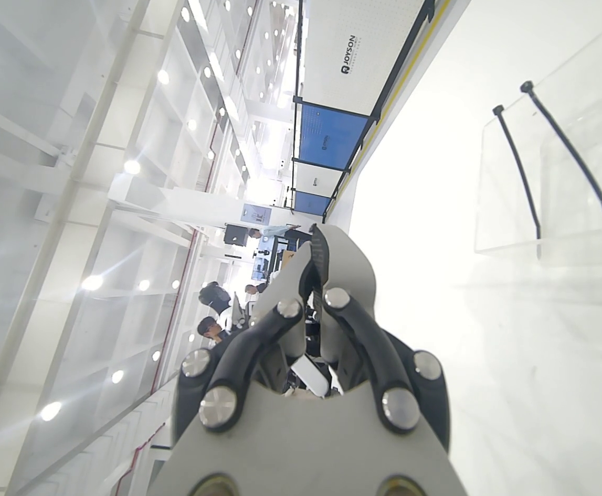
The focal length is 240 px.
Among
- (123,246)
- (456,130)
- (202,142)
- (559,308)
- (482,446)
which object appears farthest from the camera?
(202,142)

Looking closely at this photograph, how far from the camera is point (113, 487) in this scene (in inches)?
155.31

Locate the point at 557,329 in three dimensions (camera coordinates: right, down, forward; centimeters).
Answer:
(14.6, 4.7, 11.5)

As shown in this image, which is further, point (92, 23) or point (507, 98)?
point (92, 23)

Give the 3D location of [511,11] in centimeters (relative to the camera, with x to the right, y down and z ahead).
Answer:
(18.9, -21.2, 17.7)

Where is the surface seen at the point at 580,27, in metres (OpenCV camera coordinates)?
(0.178, -0.141, 0.120)

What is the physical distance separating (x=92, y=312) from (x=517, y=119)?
14.496 feet

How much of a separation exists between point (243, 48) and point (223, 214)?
11.847 ft

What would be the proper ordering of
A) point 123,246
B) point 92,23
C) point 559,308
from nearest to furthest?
point 559,308
point 92,23
point 123,246

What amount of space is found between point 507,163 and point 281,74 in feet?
19.317

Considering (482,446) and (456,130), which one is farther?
(456,130)

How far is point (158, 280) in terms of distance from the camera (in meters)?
4.510

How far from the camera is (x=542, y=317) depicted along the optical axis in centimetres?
12.5

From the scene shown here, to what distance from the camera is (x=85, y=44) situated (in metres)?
2.695

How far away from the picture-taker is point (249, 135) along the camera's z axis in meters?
5.119

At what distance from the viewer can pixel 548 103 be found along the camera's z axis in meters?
0.137

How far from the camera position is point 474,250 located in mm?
190

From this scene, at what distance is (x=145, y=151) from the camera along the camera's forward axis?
3.635 m

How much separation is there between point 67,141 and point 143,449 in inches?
185.66

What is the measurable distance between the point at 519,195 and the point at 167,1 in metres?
4.492

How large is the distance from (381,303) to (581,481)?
0.968ft

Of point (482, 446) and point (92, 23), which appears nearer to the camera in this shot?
point (482, 446)

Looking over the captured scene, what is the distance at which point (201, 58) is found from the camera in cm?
403.9
